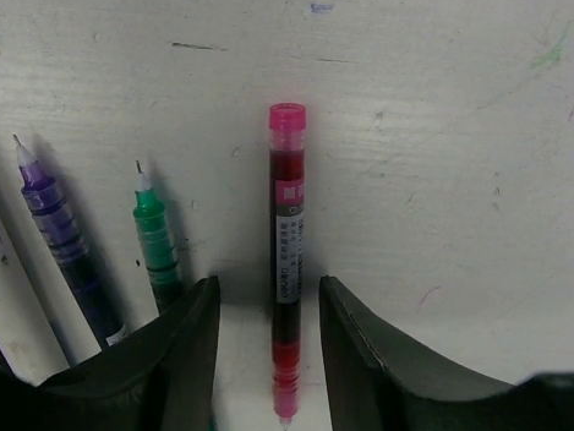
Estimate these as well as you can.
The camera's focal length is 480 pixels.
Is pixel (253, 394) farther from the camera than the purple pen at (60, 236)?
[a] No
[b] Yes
b

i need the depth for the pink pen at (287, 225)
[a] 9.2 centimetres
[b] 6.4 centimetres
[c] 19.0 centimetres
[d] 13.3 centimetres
d

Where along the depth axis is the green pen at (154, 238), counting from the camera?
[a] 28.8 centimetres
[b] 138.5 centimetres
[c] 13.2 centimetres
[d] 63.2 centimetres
c

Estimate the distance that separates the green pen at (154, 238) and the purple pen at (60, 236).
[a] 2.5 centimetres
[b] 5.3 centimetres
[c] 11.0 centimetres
a

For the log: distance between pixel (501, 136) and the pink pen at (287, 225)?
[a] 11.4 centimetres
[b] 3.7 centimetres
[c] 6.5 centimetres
c

